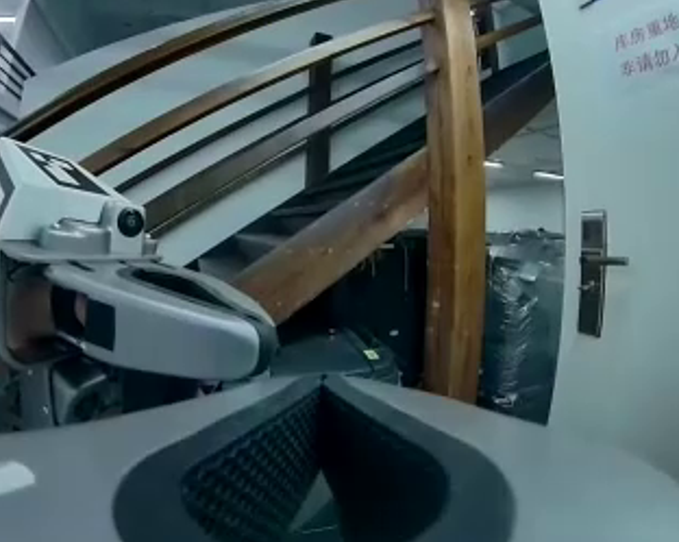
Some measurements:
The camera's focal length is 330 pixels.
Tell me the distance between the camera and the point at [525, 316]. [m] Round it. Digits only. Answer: 1.4
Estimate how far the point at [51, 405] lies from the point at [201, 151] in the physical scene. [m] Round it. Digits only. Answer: 2.4
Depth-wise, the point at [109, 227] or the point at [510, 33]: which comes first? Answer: point at [109, 227]
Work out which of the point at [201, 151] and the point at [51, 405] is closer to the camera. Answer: point at [51, 405]
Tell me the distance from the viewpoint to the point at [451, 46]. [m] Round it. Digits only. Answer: 1.1
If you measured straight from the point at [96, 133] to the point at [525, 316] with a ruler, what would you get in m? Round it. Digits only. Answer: 2.7
